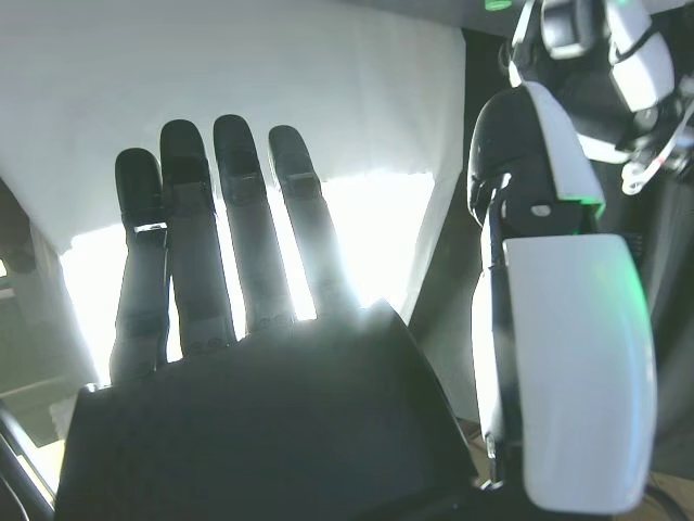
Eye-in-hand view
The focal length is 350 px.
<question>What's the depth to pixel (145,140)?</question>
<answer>13.7in</answer>
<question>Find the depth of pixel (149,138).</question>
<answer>13.7in</answer>
